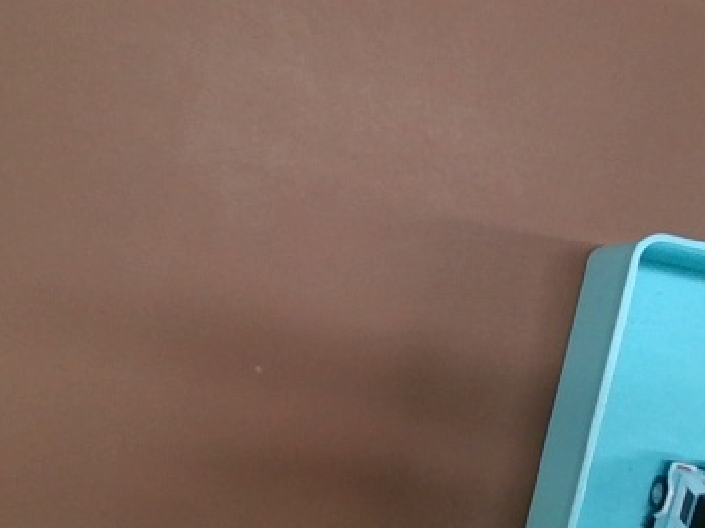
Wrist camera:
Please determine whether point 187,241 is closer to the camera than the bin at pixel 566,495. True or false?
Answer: False
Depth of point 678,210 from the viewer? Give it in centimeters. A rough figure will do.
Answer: 46 cm, roughly.
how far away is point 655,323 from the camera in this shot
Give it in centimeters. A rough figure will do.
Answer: 46 cm.
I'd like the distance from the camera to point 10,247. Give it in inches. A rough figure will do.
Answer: Roughly 18 in.
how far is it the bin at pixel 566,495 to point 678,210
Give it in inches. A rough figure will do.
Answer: Straight line: 8 in.
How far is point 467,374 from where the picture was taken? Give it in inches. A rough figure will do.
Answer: Close to 18 in.
